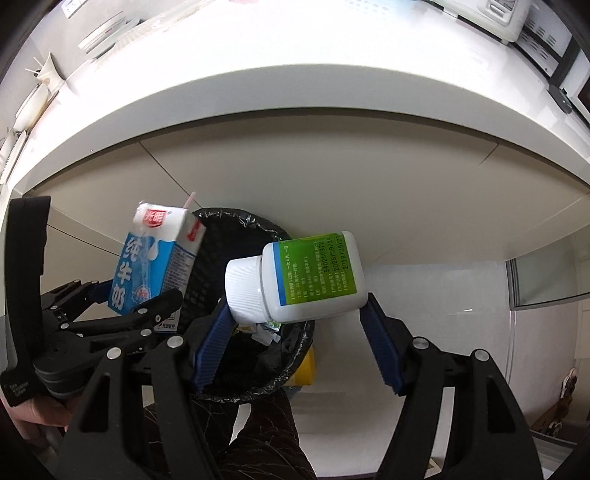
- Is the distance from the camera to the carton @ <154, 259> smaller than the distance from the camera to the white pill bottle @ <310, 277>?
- no
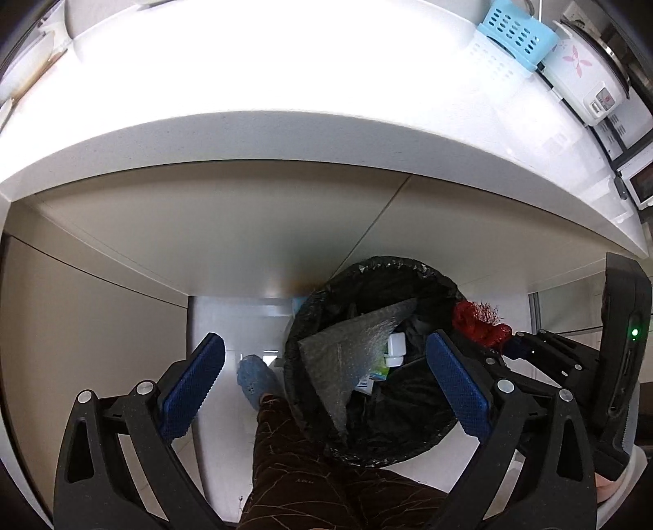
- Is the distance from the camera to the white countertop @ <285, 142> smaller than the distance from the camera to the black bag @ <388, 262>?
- yes
